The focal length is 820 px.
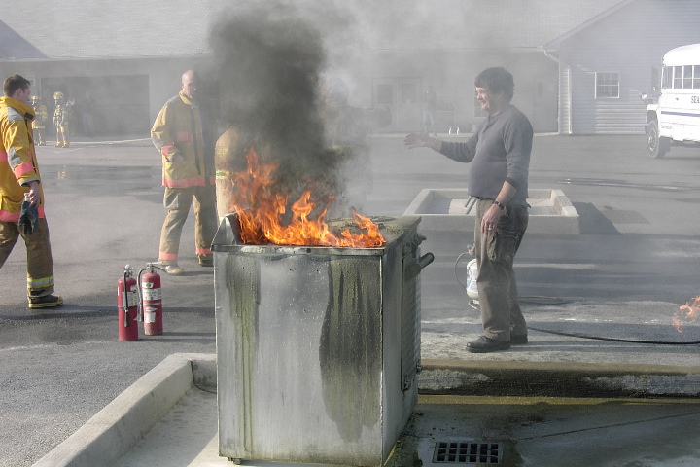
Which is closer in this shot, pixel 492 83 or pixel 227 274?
pixel 227 274

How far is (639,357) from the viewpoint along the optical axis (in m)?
4.42

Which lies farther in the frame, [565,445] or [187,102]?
[187,102]

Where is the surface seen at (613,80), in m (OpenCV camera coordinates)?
(8.63, -5.01, 26.92)

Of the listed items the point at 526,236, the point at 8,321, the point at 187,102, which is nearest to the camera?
the point at 8,321

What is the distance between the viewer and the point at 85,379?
4.47 metres

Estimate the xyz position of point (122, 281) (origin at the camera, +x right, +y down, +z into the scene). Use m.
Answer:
(-1.44, 0.30, 5.19)

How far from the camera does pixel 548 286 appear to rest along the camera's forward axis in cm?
665

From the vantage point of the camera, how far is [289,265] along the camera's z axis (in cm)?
312

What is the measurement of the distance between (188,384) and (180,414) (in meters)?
0.32

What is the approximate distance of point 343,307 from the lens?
311 centimetres

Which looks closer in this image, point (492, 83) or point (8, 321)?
point (492, 83)

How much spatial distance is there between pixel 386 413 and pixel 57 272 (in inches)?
200

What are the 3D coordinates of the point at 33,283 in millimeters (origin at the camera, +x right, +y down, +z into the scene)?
(-2319, 367, 6035)

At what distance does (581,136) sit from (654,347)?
22.9m

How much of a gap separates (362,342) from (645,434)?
1385mm

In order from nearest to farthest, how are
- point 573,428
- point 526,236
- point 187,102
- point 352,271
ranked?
point 352,271
point 573,428
point 187,102
point 526,236

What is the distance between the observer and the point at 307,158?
3.69 metres

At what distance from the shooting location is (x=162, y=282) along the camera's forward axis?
22.6 feet

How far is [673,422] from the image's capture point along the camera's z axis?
12.1 ft

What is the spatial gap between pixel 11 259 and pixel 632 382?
617 centimetres

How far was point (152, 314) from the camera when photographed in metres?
5.30

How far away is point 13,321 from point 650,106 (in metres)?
16.2
